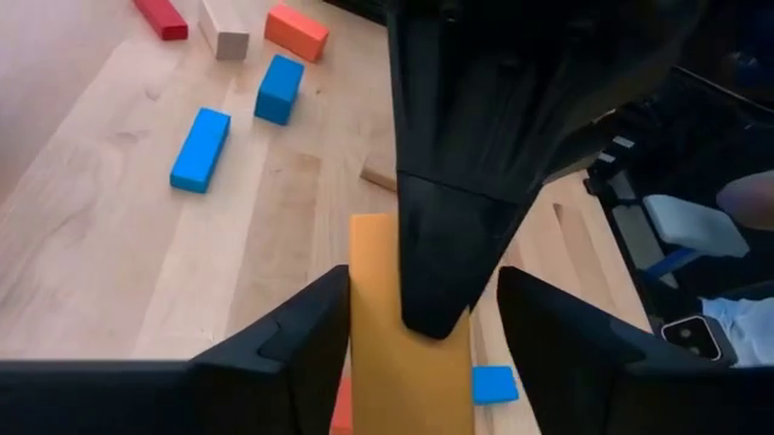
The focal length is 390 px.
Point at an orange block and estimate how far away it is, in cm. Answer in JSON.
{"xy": [294, 30], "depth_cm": 41.2}
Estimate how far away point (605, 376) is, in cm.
6.2
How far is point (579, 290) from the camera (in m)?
0.41
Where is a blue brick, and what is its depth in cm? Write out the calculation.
Location: (200, 152)
Edge pixels: (184, 144), (218, 157)
Span in pixels = sqrt((218 - 184)**2 + (157 - 144)**2) = 36 px
Real span ~ 2.6 cm
Depth = focal length * real span / span in pixels = 390 * 2.6 / 36 = 28.2 cm
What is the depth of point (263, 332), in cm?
6.8
